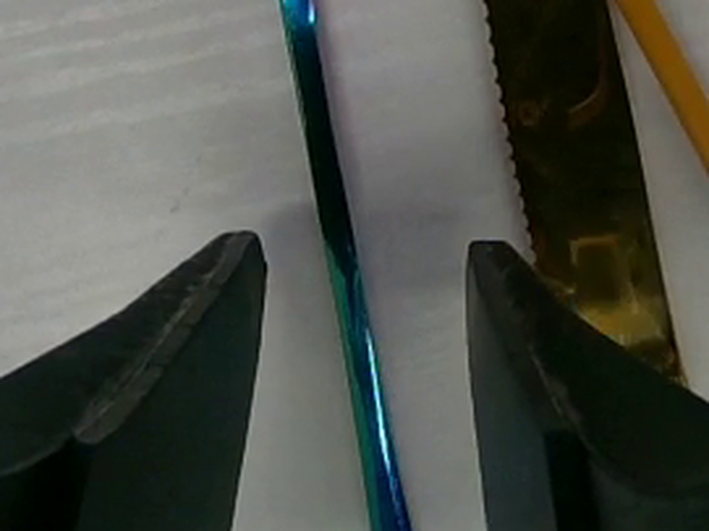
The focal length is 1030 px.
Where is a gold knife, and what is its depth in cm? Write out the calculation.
Pixel: (558, 71)
Edges: (490, 28), (605, 4)
Size in the image = sqrt((605 - 490)^2 + (28 - 4)^2) = 117 px
True size: about 1.6 cm
Distance = focal length * true size / size in the image = 1030 * 1.6 / 117 = 14.1 cm
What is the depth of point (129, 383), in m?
0.090
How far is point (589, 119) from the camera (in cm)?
14.9
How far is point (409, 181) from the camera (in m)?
0.155
